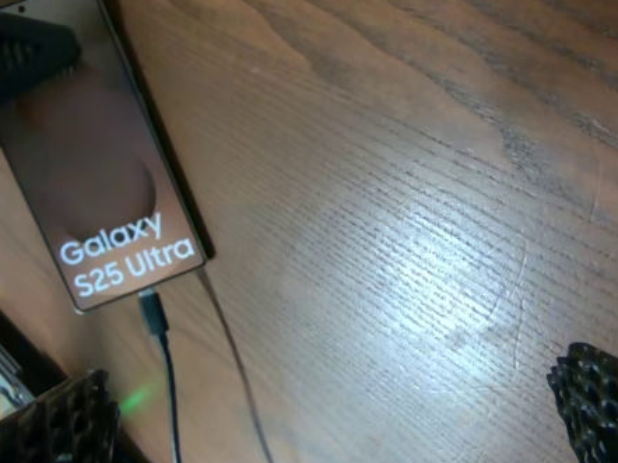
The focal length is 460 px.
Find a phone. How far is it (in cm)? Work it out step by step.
Position in the image: (76, 129)
Opposite edges: (13, 172), (148, 118)
Apparent size = √((148 − 13)² + (172 − 118)²) = 145 px
Actual size ≈ 7.7 cm
Depth = focal length × actual size ÷ apparent size = 460 × 7.7 ÷ 145 = 24.4 cm
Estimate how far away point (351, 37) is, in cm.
16.8
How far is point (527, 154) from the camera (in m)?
0.15
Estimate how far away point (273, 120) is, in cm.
20.1
